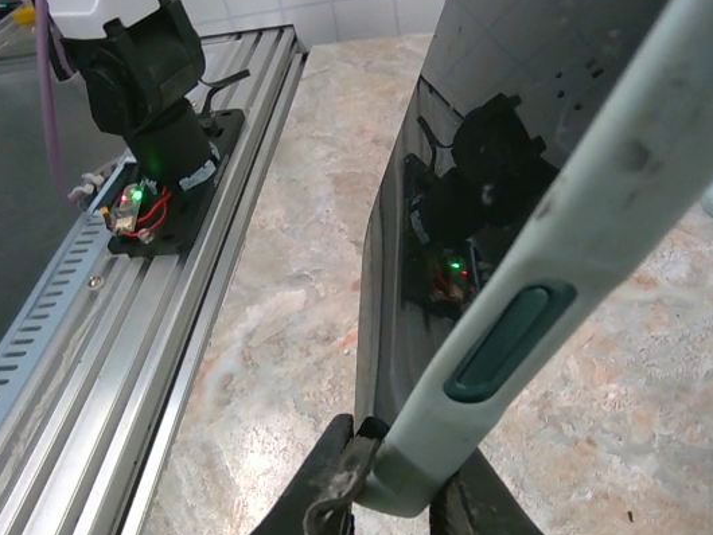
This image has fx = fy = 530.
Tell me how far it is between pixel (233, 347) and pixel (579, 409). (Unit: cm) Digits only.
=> 21.1
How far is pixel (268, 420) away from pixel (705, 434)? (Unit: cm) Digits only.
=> 22.9
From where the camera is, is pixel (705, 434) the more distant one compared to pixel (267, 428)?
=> no
